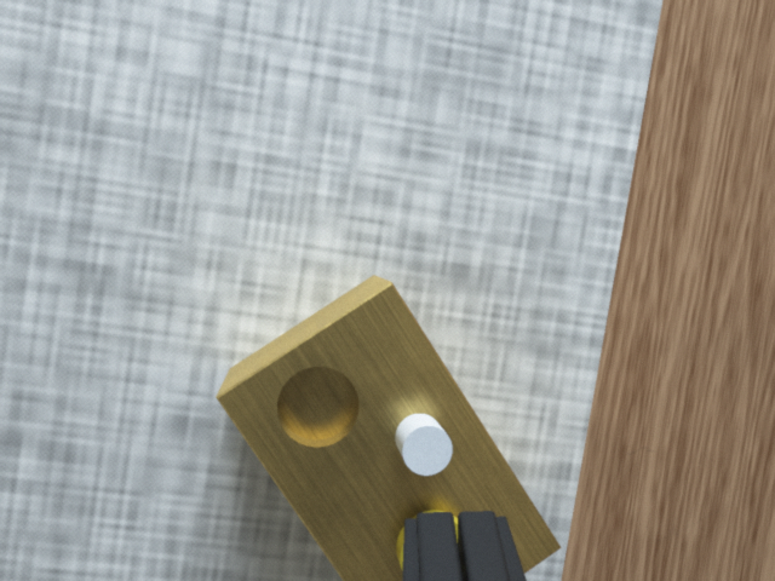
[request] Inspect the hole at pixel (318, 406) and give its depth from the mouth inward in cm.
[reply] 0.7
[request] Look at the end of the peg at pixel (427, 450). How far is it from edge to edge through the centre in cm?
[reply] 1.2
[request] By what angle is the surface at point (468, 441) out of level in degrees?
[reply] 0
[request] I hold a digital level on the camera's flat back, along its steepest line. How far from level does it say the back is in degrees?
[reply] 9
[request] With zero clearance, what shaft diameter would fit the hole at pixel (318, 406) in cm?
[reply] 2.0
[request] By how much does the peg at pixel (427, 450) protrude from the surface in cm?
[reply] 1.2
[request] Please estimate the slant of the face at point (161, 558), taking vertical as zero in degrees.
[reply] 90
